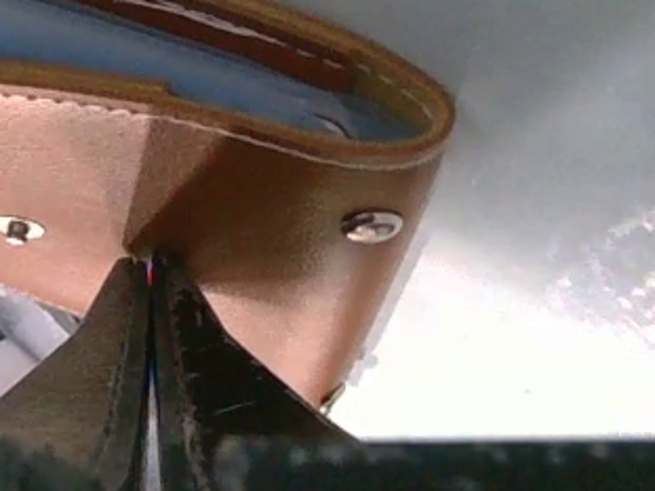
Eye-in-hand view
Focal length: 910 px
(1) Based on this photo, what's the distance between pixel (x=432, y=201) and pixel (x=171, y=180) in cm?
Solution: 3.1
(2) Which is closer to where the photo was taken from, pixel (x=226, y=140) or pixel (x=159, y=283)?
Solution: pixel (x=226, y=140)
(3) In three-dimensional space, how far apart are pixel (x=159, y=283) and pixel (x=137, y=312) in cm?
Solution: 1.3
